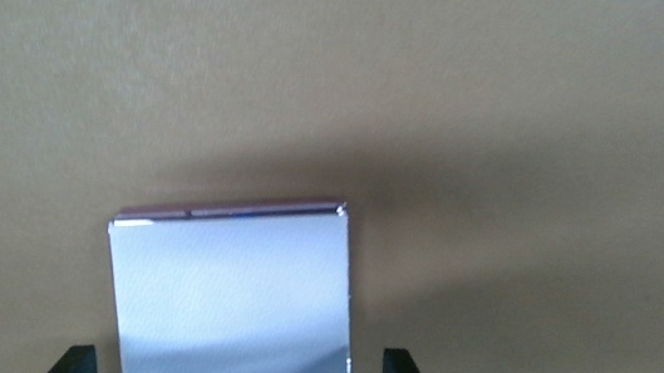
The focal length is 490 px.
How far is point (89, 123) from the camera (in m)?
0.16
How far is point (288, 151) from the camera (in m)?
0.16
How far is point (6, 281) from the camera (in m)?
0.17
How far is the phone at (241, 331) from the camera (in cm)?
15.6
